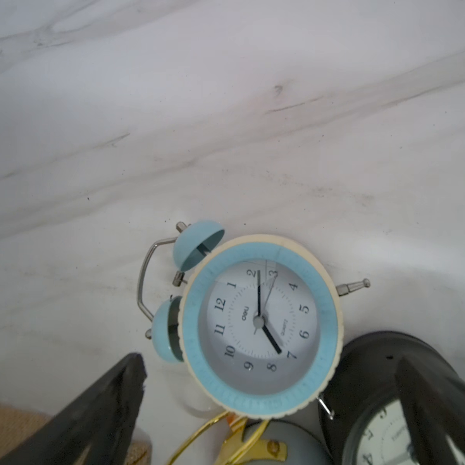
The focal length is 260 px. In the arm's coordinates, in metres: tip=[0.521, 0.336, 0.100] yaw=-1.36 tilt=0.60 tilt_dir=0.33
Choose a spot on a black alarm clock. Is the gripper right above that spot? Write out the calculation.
Black alarm clock: at (372, 374)
Where the gripper would land: (275, 347)
Gap right in the image ≈ 0.049 m
Gap up in the image ≈ -0.017 m
Image right, in the arm's axes = (cos(yaw), sin(yaw)) = (cos(-1.36), sin(-1.36)) = (0.209, -0.978)
Image up, in the arm's axes = (-sin(yaw), cos(yaw)) = (0.978, 0.209)
Move = gap right · image right + gap up · image up = 0.049 · (0.209, -0.978) + (-0.017) · (0.978, 0.209) = (-0.006, -0.051) m
Goal = tip + move = (0.521, 0.336) + (-0.006, -0.051) = (0.515, 0.285) m
Length of the move = √((-0.006)² + (-0.051)²) = 0.051 m
Lined up (within 0.02 m)? 0.051 ≥ 0.02, so no
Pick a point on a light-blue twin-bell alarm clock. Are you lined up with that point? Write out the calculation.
Light-blue twin-bell alarm clock: at (260, 322)
Where the gripper would land: (275, 347)
Gap right in the image ≈ -0.008 m
Gap up in the image ≈ 0.010 m
Image right, in the arm's axes = (cos(yaw), sin(yaw)) = (cos(-1.36), sin(-1.36)) = (0.209, -0.978)
Image up, in the arm's axes = (-sin(yaw), cos(yaw)) = (0.978, 0.209)
Move = gap right · image right + gap up · image up = -0.008 · (0.209, -0.978) + 0.010 · (0.978, 0.209) = (0.008, 0.010) m
Goal = tip + move = (0.521, 0.336) + (0.008, 0.010) = (0.529, 0.346) m
Length of the move = √(0.008² + 0.010²) = 0.013 m
Lined up (within 0.02 m)? 0.013 < 0.02, so yes
